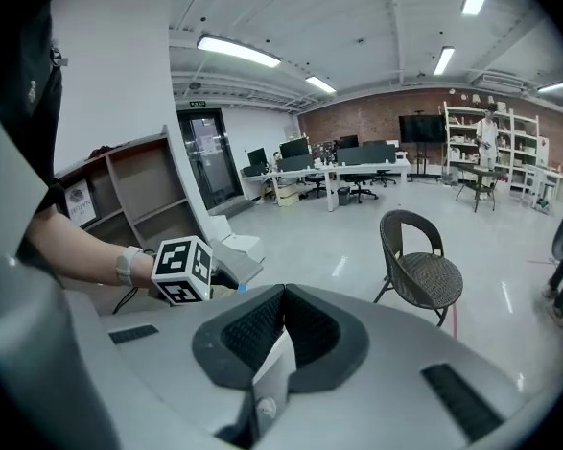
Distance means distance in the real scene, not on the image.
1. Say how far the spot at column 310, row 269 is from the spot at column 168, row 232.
1.24 m.
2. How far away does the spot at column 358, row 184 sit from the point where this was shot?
2.59 m.
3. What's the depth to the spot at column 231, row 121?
3.15 m.
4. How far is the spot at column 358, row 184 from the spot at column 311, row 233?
1.53 m.
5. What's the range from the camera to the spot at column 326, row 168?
2.09 m.
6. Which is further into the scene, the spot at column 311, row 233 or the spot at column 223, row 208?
The spot at column 223, row 208.
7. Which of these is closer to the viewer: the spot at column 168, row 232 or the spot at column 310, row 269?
The spot at column 168, row 232.
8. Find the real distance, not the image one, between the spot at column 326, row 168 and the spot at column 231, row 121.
2.89 m.
